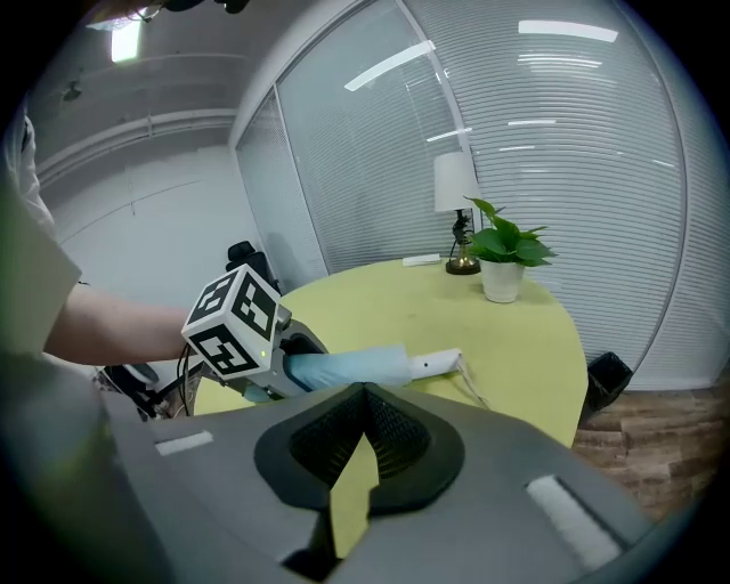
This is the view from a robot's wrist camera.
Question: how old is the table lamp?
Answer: I can't tell the lamp's age from a photo.

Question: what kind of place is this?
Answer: An office-like room with glass partitions

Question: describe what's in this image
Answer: A gripper with a marker cube on it holds a light blue item with a white handle over a round yellow-green table, with a lamp and a potted plant near glass partitions with blinds.

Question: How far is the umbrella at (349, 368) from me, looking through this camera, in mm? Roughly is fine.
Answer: 202

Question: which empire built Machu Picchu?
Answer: The Inca Empire built Machu Picchu in the 15th century.

